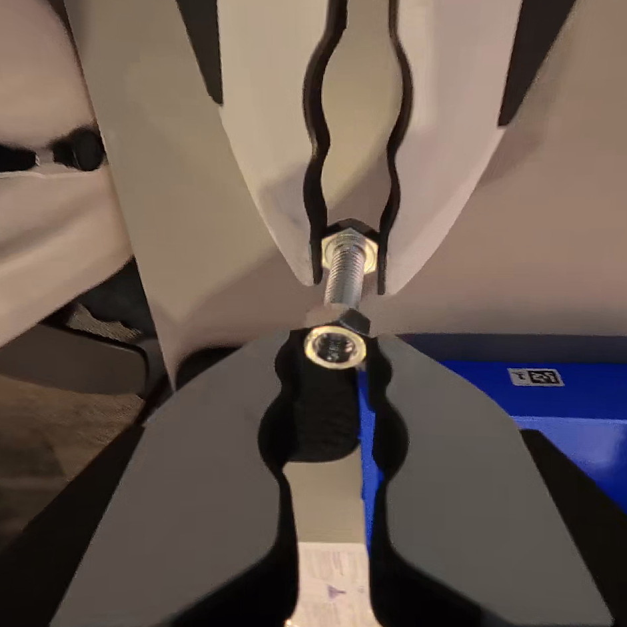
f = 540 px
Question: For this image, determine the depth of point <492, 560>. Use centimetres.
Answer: approximately 6.8cm

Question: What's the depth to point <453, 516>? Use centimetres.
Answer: approximately 7.5cm

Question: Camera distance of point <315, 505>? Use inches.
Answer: approximately 23.1in

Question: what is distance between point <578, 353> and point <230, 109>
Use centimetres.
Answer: approximately 41.3cm

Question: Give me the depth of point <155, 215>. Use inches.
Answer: approximately 18.5in

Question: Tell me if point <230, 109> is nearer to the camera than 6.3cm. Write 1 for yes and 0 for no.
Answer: 0

